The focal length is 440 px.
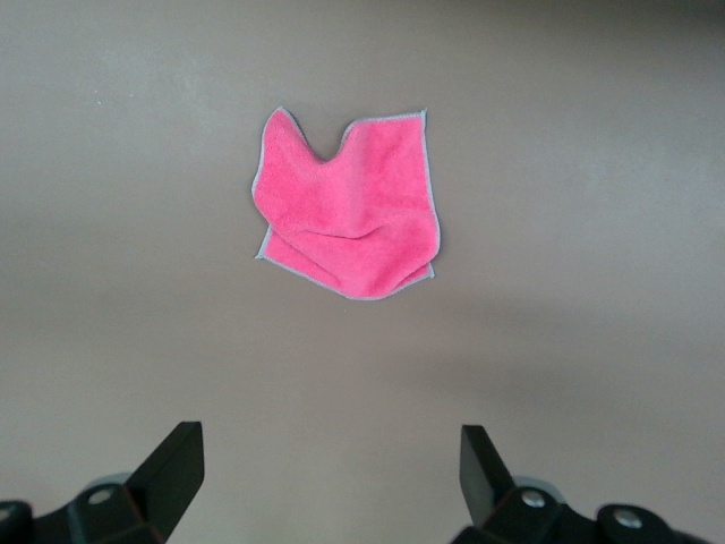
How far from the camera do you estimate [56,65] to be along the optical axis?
1.635ft

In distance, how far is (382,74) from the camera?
50.3 cm

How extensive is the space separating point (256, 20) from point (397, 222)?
0.278 m

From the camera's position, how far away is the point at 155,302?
0.554 metres

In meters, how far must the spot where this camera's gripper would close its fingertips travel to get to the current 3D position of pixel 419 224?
0.390

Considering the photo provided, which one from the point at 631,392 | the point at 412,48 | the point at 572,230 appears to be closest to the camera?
the point at 412,48

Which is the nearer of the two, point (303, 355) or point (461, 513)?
point (303, 355)

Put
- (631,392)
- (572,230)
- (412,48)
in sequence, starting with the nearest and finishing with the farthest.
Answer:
(412,48) → (572,230) → (631,392)

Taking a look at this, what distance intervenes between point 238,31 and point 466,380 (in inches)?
19.91

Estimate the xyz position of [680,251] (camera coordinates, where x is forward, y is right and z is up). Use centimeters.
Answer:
(54.3, 39.4, 2.8)

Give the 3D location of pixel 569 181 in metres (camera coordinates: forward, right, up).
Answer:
(0.526, 0.246, 0.111)

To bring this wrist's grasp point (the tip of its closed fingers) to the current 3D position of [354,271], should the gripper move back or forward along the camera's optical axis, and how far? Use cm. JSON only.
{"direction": "forward", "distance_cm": 37.7}

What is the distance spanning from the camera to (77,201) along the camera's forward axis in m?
0.529

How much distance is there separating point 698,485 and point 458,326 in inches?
16.50

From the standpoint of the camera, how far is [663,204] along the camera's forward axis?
0.532 m

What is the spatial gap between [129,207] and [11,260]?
168 mm

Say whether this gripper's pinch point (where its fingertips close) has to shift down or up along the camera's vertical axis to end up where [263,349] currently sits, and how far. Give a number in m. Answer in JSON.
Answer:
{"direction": "down", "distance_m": 0.038}

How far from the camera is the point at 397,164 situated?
51.9 centimetres

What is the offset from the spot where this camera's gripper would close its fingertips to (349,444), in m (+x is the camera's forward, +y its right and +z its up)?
(0.431, -0.011, -0.173)

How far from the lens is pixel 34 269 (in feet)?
1.788

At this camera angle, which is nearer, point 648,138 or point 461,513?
point 648,138

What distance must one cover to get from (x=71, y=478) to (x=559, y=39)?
845 millimetres

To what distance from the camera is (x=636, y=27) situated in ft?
1.616

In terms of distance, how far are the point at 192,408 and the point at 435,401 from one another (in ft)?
1.067

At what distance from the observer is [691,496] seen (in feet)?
2.013

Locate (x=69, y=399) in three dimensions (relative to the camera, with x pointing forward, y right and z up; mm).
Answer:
(580, -396, -168)

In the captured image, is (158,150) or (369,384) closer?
(158,150)
